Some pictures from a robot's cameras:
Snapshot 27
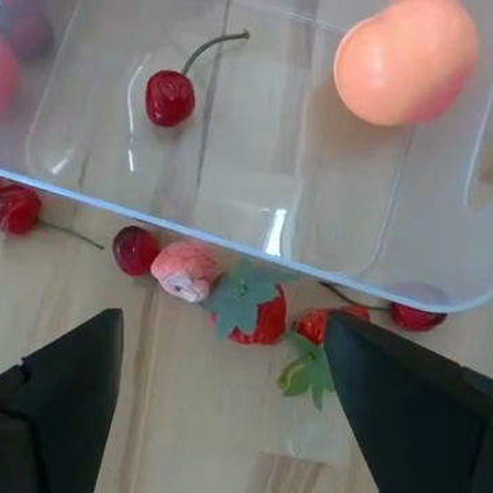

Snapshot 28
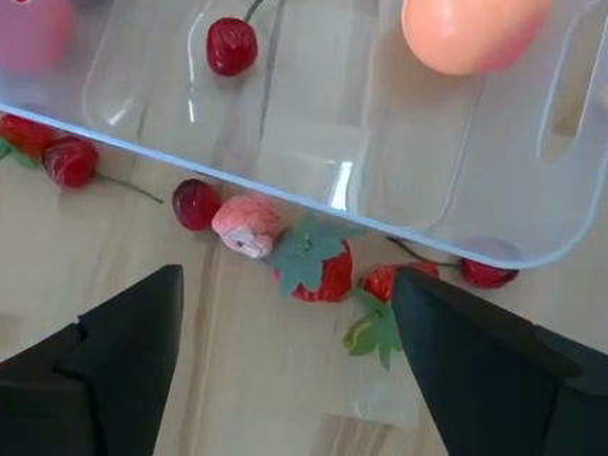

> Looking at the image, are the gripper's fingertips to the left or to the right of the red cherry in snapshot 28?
right
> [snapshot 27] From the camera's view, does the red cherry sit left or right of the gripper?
left
